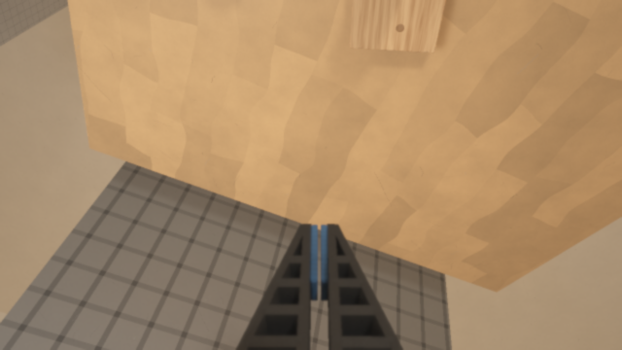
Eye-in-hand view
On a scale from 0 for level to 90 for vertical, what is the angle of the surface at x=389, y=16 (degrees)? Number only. 0
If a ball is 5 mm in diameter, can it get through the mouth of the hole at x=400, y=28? Yes.
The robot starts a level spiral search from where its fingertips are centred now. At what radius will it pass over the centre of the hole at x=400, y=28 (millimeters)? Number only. 51
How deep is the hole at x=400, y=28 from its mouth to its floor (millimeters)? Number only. 4
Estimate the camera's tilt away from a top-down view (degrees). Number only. 46
